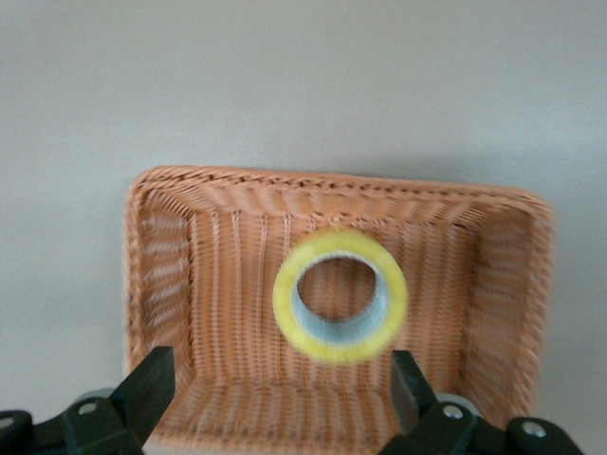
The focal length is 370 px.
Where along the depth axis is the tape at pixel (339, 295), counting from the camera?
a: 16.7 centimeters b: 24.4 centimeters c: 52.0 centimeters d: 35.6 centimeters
d

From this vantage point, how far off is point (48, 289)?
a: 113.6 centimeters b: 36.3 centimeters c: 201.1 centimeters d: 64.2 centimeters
b

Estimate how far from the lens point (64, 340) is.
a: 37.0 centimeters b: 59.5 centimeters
a

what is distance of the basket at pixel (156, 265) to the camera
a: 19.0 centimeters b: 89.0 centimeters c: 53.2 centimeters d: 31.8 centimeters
d

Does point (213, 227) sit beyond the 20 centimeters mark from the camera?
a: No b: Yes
b

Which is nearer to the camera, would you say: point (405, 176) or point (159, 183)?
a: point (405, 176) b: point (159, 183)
b

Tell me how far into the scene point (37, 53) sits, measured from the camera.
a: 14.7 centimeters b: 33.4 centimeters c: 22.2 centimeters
b

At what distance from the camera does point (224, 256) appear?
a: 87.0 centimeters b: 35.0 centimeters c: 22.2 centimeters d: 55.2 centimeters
b

